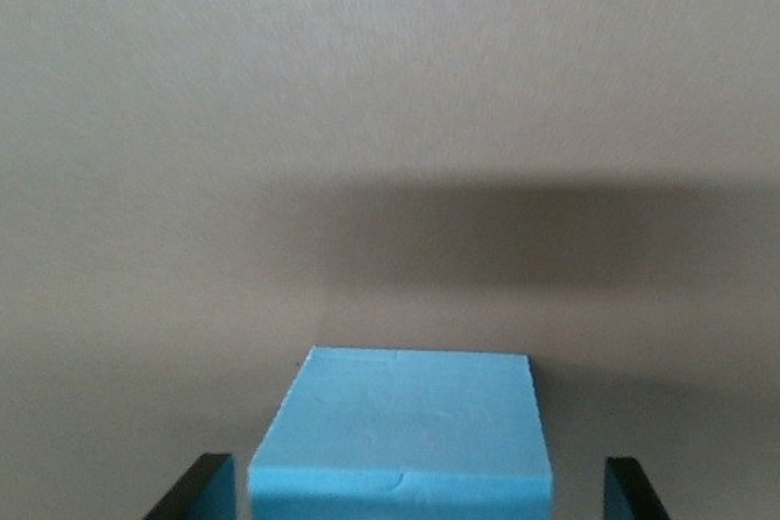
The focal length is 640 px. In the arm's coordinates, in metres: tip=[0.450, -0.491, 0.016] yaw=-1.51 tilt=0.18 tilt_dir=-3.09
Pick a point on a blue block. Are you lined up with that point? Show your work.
Blue block: pixel (403, 484)
Where the gripper would land: (421, 470)
Gap right in the picture ≈ -0.001 m
Gap up in the picture ≈ 0.024 m (as if seen from straight overhead; perspective puts the point's pixel below the landing spot)
Picture right, in the arm's axes = (cos(yaw), sin(yaw)) = (cos(-1.51), sin(-1.51)) = (0.061, -0.998)
Picture up, in the arm's axes = (-sin(yaw), cos(yaw)) = (0.998, 0.061)
Move = gap right · picture right + gap up · picture up = -0.001 · (0.061, -0.998) + 0.024 · (0.998, 0.061) = (0.024, 0.002) m
Target = tip + move = (0.450, -0.491) + (0.024, 0.002) = (0.474, -0.489) m
Length of the move = √(0.024² + 0.002²) = 0.024 m
Lined up (within 0.02 m)? 0.024 ≥ 0.02, so no
